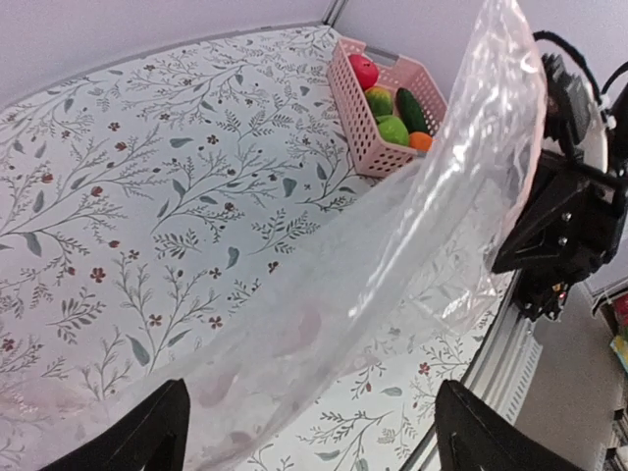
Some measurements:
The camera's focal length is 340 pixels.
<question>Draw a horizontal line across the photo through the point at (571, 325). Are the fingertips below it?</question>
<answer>yes</answer>
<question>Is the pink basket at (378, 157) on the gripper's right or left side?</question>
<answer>right</answer>
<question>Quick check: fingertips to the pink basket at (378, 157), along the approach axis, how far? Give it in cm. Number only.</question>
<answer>40.3</answer>
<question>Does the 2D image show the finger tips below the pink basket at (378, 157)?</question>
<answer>yes</answer>
